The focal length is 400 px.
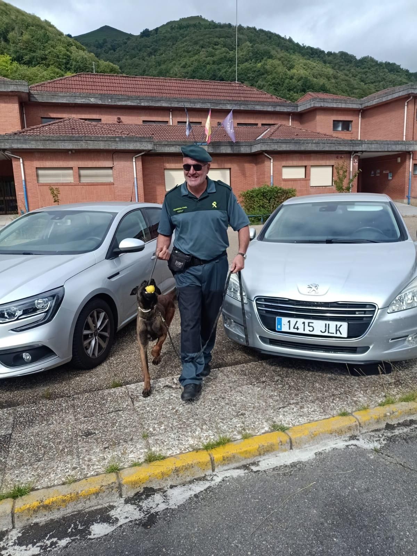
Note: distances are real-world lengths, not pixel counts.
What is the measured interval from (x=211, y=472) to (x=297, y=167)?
22286 millimetres

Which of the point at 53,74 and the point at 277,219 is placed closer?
the point at 277,219

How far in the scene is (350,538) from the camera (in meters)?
2.12

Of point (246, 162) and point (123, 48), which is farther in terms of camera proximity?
point (123, 48)

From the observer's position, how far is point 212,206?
3275mm

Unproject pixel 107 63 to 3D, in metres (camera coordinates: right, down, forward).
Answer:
(-14.89, -31.70, 59.44)

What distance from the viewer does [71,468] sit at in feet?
8.63

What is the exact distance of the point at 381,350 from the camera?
10.9 feet

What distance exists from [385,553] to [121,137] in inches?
763

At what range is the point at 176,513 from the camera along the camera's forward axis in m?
2.35

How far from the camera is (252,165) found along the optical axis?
23.2 metres

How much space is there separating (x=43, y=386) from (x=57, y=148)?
670 inches

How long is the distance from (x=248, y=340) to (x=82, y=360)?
1.61m

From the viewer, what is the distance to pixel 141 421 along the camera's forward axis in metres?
3.12

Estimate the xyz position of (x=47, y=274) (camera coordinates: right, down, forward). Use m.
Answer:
(-1.49, -0.04, 3.72)

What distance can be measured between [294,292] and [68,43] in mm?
78046

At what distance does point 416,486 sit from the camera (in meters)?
2.49

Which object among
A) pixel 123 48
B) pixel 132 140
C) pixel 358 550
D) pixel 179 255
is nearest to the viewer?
pixel 358 550

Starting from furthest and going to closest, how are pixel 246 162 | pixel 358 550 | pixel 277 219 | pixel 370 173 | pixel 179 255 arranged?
pixel 370 173 → pixel 246 162 → pixel 277 219 → pixel 179 255 → pixel 358 550

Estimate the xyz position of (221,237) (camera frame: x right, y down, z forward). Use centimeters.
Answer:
(10, -34, 331)

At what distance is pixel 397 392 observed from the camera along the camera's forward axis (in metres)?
3.50

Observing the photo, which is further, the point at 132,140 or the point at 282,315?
the point at 132,140

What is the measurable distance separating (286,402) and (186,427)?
2.89 ft
